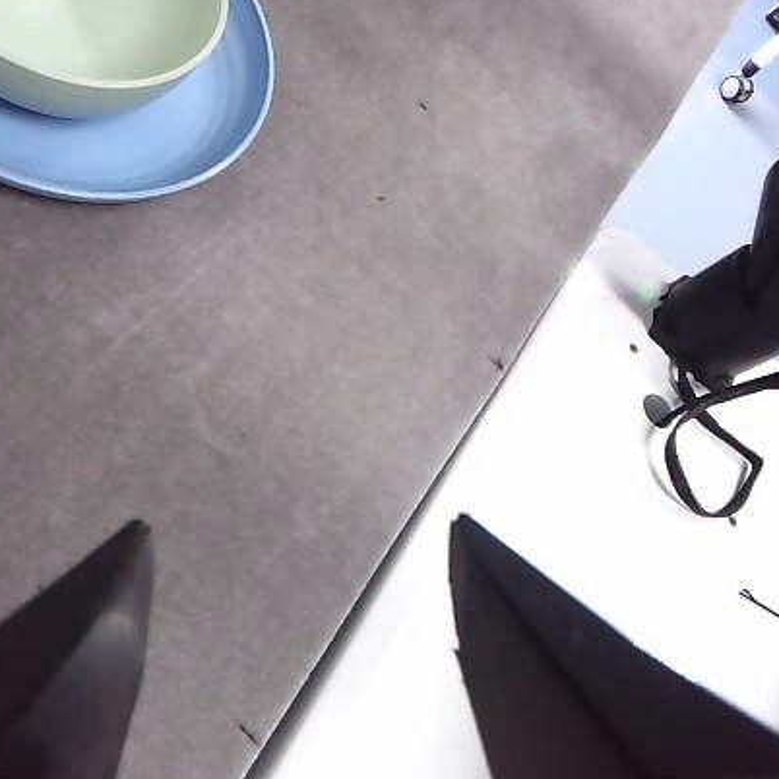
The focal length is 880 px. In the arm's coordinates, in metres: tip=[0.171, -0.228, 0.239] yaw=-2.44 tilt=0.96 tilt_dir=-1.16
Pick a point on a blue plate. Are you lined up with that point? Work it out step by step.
Blue plate: pixel (157, 148)
Where the gripper would land, going straight down: (60, 733)
Offset right in the picture ≈ 0.007 m
Offset up in the picture ≈ 0.249 m
Picture right, in the arm's axes = (cos(yaw), sin(yaw)) = (cos(-2.44), sin(-2.44)) = (-0.764, -0.645)
Picture up, in the arm's axes = (-sin(yaw), cos(yaw)) = (0.645, -0.764)
Move = offset right × picture right + offset up × picture up = 0.007 × (-0.764, -0.645) + 0.249 × (0.645, -0.764) = (0.155, -0.195) m
Target = tip + move = (0.171, -0.228) + (0.155, -0.195) = (0.326, -0.423) m
Length of the move = √(0.155² + (-0.195)²) = 0.249 m
Lined up (within 0.02 m)? 0.249 ≥ 0.02, so no
